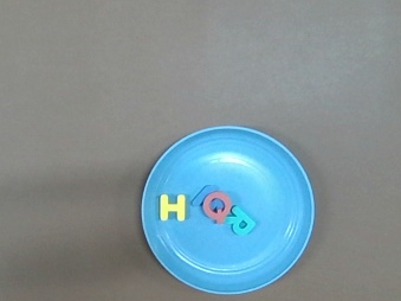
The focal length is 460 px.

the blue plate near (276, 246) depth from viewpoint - 21.3 inches
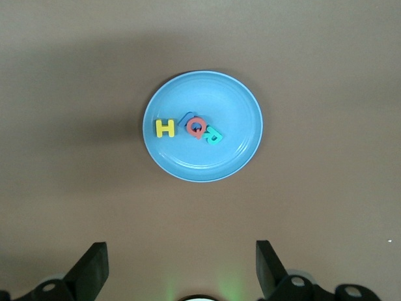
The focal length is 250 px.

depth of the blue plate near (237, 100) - 16.3 inches
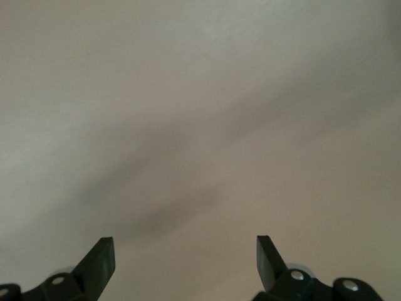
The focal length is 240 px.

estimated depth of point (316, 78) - 11.2 inches
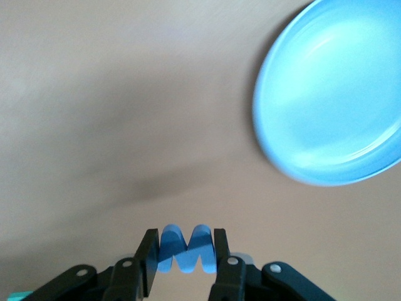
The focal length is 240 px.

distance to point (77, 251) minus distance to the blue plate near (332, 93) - 2.9 inches
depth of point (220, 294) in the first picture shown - 21.9 inches
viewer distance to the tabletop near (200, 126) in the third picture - 11.5 inches
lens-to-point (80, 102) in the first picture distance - 21.4 inches
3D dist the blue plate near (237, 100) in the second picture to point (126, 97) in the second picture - 7.1 inches
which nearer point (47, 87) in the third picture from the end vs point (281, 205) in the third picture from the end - Point (47, 87) in the third picture from the end
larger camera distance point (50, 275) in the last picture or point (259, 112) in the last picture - Point (50, 275) in the last picture
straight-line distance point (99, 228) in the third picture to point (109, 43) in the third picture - 9.1 inches
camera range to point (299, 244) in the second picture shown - 22.8 inches
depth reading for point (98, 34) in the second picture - 14.4 inches
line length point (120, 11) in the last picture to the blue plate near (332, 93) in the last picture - 8.7 inches
